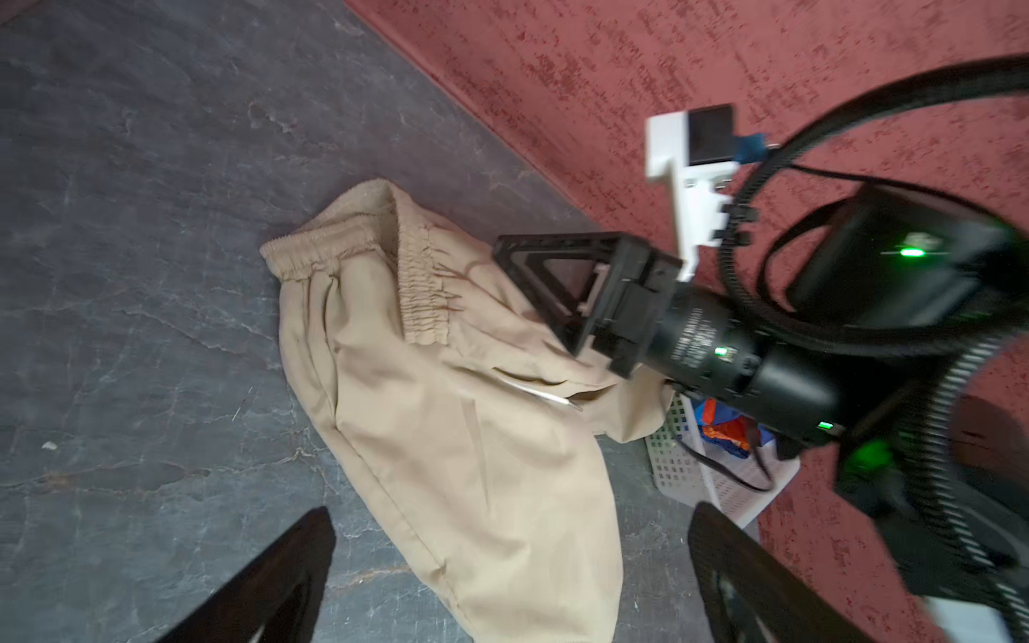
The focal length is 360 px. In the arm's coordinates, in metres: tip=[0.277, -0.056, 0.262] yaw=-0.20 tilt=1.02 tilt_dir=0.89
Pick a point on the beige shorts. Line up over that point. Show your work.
Beige shorts: pixel (416, 342)
Going straight down, the gripper lands at: (306, 495)
Offset right in the picture ~ 0.060 m
Offset up in the picture ~ 0.119 m
Picture right, in the arm's axes = (cos(yaw), sin(yaw)) = (cos(-0.20), sin(-0.20)) = (0.980, -0.199)
Picture up, in the arm's axes = (-sin(yaw), cos(yaw)) = (0.199, 0.980)
Move = offset right * picture right + offset up * picture up = 0.060 * (0.980, -0.199) + 0.119 * (0.199, 0.980) = (0.082, 0.105) m
Goal = tip + move = (0.277, -0.056) + (0.082, 0.105) = (0.359, 0.049) m
Length of the move = sqrt(0.082**2 + 0.105**2) = 0.133 m
Lined up before the move (within 0.02 m)? 0.133 >= 0.02, so no
